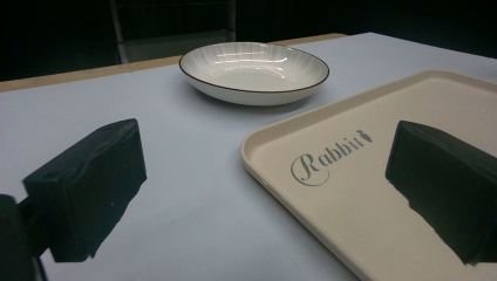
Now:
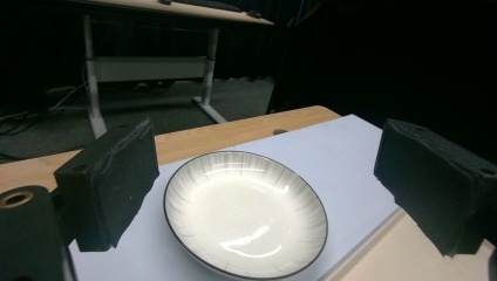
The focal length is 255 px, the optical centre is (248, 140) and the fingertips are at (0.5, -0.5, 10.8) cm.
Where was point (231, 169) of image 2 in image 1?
[242, 60]
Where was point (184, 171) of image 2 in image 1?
[198, 53]
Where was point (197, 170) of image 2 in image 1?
[210, 56]
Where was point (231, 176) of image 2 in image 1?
[243, 65]
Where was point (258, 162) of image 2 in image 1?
[266, 50]
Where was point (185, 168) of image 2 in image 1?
[198, 50]
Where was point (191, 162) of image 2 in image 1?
[203, 47]
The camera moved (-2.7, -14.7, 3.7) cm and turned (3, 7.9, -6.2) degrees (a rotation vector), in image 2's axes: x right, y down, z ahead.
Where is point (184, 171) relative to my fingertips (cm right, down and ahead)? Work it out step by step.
In image 1: (198, 53)
Lens distortion: small
Corrected for the turn = (198, 53) rotated by (-3, -7.9, 6.2) degrees = (171, 58)
Shift in y = 58 - 171 = -113 px
Pixels from centre = 58 - 140 = -82 px
Depth = (focal length · move down - pixels from centre · move ahead) / shift = (255 · (-14.7) - (-82) · 3.7) / (-113) = (-3748.5 - (-303.4)) / (-113) = -3445.1 / (-113) = 30.5 cm
Right of the camera = (x - centre x) · depth / focal length = (184 - 248) · 30.5 / 255 = -7.7 cm
Down from the camera = (y - centre y) · depth / focal length = (171 - 140) · 30.5 / 255 = 3.7 cm
From the fingertips = (right, down, depth) - fingertips = (-7.7, 3.7, 30.5) - (0.5, -0.5, 10.8) = (-8.2, 4.2, 19.7) cm
If I closed now, would that point be between the fingertips? no
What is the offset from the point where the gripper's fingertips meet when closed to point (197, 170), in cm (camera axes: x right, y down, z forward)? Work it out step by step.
In image 1: (210, 56)
Lens distortion: small
Corrected for the turn = (210, 56) rotated by (-3, -7.9, 6.2) degrees = (183, 63)
Shift in y = 63 - 170 = -107 px
Pixels from centre = 63 - 140 = -77 px
Depth = (focal length · move down - pixels from centre · move ahead) / shift = (255 · (-14.7) - (-77) · 3.7) / (-107) = (-3748.5 - (-284.9)) / (-107) = -3463.6 / (-107) = 32.4 cm
Right of the camera = (x - centre x) · depth / focal length = (197 - 248) · 32.4 / 255 = -6.5 cm
Down from the camera = (y - centre y) · depth / focal length = (170 - 140) · 32.4 / 255 = 3.8 cm
From the fingertips = (right, down, depth) - fingertips = (-6.5, 3.8, 32.4) - (0.5, -0.5, 10.8) = (-7.0, 4.3, 21.6) cm
If I closed now, would that point be between the fingertips? no
